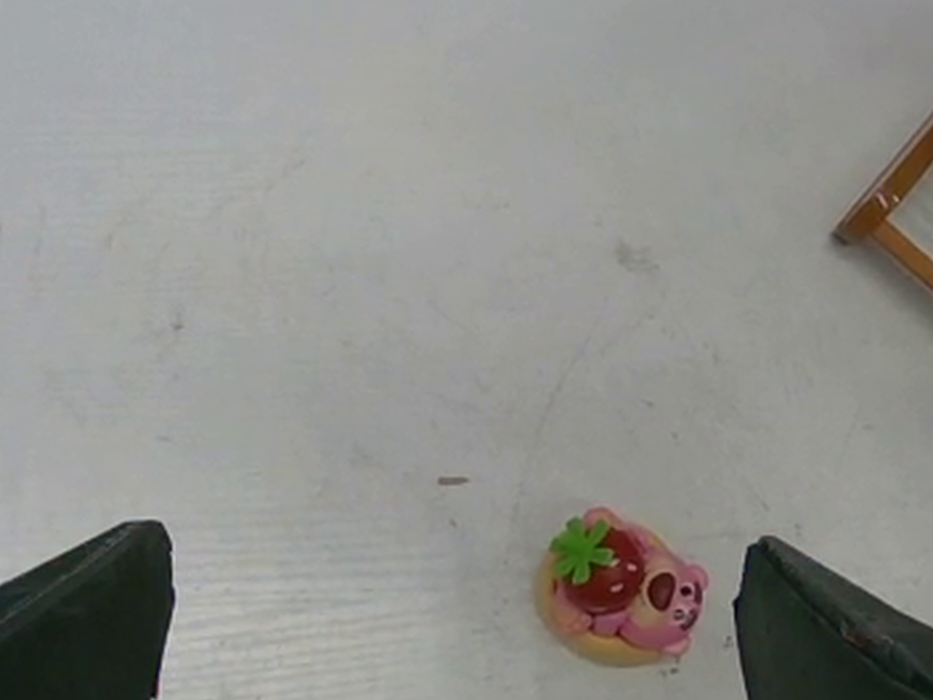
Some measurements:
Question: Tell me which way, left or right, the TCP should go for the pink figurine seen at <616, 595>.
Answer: The pink figurine seen at <616, 595>? right.

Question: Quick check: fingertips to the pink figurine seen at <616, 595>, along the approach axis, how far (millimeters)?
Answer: 105 millimeters along the approach axis.

